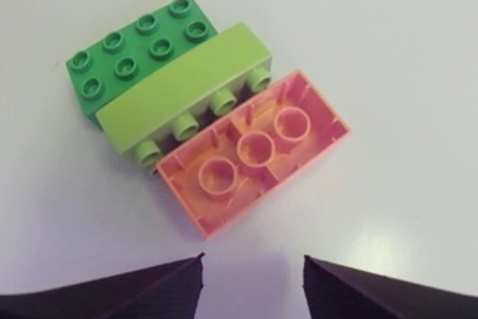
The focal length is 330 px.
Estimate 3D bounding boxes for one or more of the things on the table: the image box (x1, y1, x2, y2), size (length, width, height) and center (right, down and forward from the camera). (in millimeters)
- pink toy brick: [156, 70, 349, 237], [65, 31, 22], [6, -2, 125] mm

